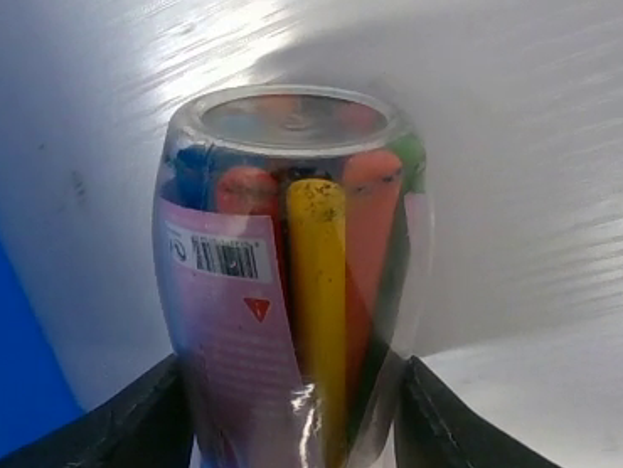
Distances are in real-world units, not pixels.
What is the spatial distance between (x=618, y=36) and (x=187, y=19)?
79 millimetres

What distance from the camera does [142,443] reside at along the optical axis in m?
0.10

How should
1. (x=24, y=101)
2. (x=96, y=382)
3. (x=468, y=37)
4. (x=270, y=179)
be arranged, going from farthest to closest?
(x=96, y=382) → (x=24, y=101) → (x=468, y=37) → (x=270, y=179)

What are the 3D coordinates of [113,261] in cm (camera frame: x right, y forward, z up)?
(-4.6, 15.6, -0.7)

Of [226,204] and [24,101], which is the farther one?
[24,101]

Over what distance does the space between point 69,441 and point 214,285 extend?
32 millimetres

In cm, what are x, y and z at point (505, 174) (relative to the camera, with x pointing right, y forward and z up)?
(3.8, 13.1, 1.2)

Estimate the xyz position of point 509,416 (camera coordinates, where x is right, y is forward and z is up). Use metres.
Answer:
(0.047, 0.153, -0.043)

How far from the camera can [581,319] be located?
14.0 cm

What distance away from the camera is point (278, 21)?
128 mm

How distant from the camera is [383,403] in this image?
0.411ft

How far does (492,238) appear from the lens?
0.449 feet

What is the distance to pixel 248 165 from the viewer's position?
0.10 m

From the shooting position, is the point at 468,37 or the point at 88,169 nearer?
the point at 468,37

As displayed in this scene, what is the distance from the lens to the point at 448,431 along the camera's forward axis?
9.5cm

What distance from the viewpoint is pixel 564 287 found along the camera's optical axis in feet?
0.45

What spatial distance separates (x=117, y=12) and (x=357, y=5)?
0.05m

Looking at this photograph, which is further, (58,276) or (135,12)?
(58,276)

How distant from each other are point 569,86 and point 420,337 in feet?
0.20

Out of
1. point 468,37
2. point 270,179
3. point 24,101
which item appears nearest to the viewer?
point 270,179

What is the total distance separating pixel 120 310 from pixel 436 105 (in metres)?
0.09

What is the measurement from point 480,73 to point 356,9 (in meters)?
0.03

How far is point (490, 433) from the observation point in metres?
0.10
